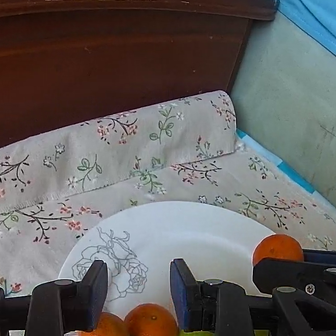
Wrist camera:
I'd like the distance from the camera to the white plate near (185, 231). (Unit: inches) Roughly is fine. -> Roughly 10 in from the viewpoint.
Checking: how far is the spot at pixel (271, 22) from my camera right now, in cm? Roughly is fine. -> Roughly 38 cm from the viewpoint.
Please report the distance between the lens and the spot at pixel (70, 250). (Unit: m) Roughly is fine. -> Approximately 0.23 m.
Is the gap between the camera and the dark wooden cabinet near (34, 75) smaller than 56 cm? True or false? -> true
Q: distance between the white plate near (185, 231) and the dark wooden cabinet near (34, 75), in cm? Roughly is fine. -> Somewhere around 18 cm.
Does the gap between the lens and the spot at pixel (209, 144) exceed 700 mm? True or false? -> false
